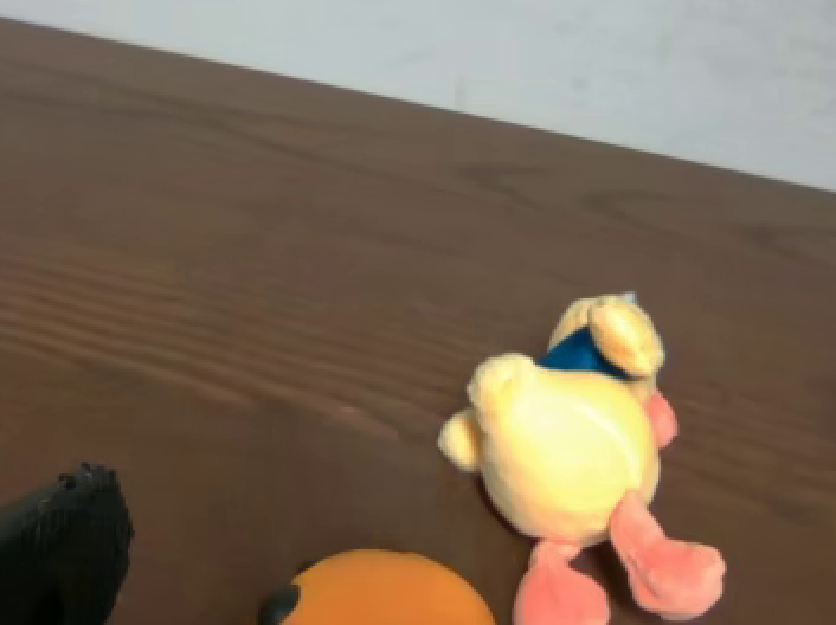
Q: Find the offset of the orange toy located at (375, 607) from the fingertip point, expressed in the gripper frame.
[a] 2.6 cm right, 9.6 cm up, 6.1 cm forward
[b] 2.6 cm left, 9.6 cm up, 6.1 cm forward
[c] 2.6 cm left, 9.6 cm down, 6.1 cm forward
[d] 2.6 cm right, 9.6 cm down, 6.1 cm forward
A: c
Q: Identify whether the fuzzy cloth duck located at (560, 436) is left or right of the gripper in the image.
[a] right
[b] left
A: a
Q: Along the direction of approach, how far does the fuzzy cloth duck located at (560, 436) lie ahead of the tips?
[a] 13.3 cm
[b] 5.8 cm
[c] 8.8 cm
A: a
